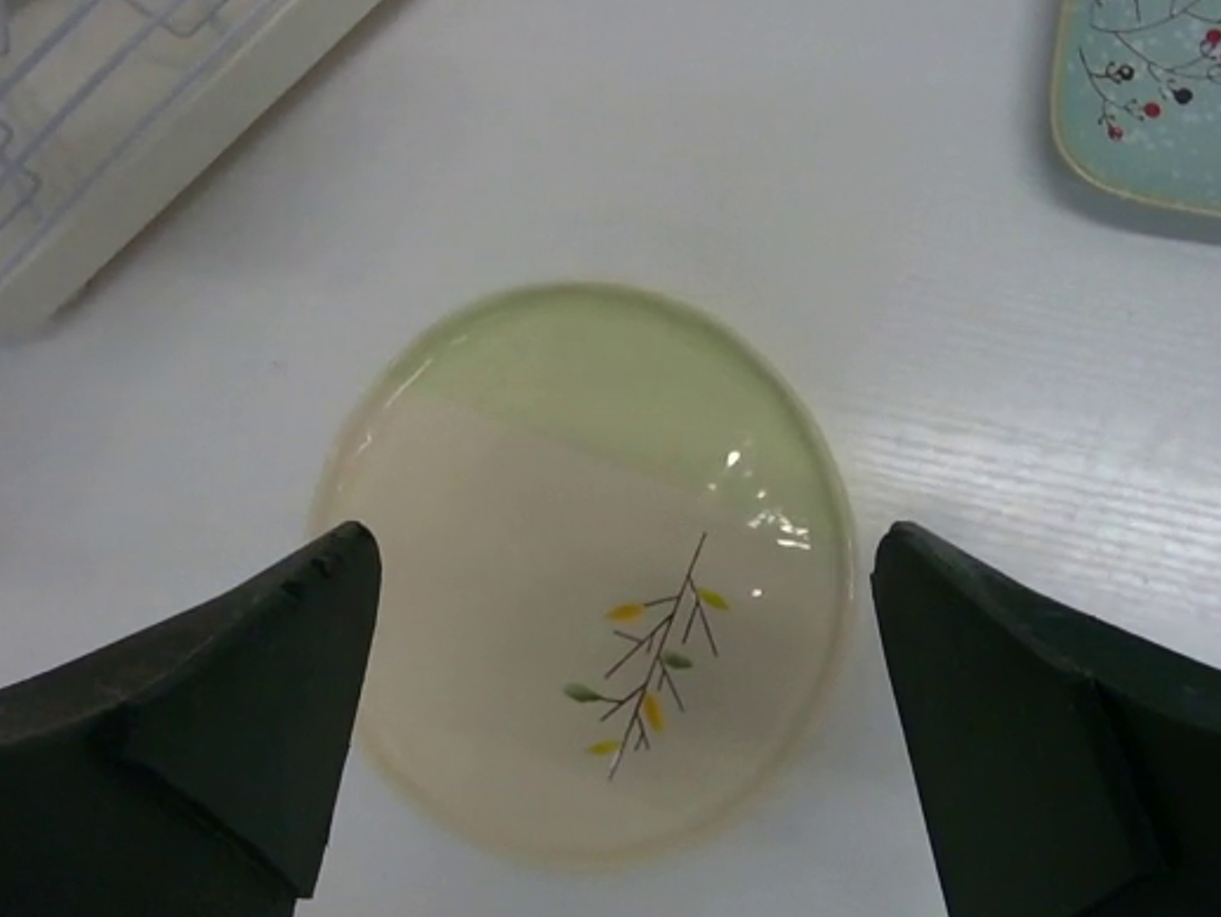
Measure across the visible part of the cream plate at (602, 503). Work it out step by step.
Real size ≈ 20.8 cm
Edge pixels: (531, 291), (654, 850)
Size in pixels = √((654 − 531)² + (850 − 291)²) = 572 px
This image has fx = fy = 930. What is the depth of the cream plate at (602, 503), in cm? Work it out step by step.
Depth = focal length × real size ÷ size in pixels = 930 × 20.8 ÷ 572 = 33.8 cm
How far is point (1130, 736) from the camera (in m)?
0.073
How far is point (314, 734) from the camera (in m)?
0.118
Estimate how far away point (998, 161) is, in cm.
31.8
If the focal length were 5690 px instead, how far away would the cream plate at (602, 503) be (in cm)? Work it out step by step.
Depth = focal length × real size ÷ size in pixels = 5690 × 20.8 ÷ 572 = 206.9 cm
